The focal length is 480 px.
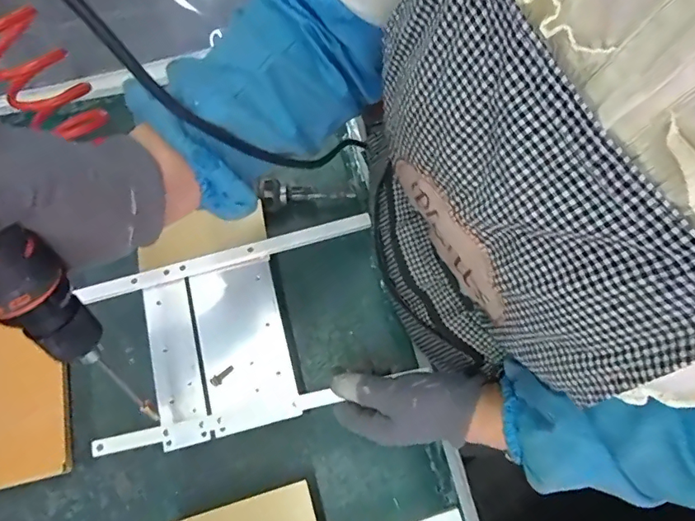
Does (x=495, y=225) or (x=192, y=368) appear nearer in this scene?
(x=495, y=225)

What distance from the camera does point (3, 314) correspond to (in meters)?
0.232

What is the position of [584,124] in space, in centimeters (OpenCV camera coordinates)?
(9.5, -5.4, 19.1)

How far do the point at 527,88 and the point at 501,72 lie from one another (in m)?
0.015

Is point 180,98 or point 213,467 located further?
point 213,467

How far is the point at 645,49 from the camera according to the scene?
0.169m

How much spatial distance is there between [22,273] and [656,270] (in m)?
0.283

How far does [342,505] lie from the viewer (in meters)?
0.441

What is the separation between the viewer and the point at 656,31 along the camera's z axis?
0.165m

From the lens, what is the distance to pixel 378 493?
446 millimetres

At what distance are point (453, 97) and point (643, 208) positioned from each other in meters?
0.101

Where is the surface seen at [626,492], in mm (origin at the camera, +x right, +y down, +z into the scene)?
(189, 157, 323)

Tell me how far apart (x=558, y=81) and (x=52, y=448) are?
0.494 metres

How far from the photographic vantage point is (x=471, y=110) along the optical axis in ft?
0.759

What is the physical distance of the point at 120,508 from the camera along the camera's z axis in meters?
0.444

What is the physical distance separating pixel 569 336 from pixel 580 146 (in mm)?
94

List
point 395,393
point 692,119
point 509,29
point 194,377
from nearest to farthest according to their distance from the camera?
point 692,119
point 509,29
point 395,393
point 194,377

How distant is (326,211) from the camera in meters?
0.541

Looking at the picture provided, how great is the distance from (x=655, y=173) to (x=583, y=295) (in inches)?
2.41

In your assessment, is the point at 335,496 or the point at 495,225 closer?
the point at 495,225

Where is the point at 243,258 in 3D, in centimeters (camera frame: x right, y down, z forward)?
(-9.9, -0.2, 45.5)

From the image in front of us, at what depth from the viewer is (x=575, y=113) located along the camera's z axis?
0.192 meters

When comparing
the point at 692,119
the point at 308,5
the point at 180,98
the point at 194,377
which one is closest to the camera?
the point at 692,119
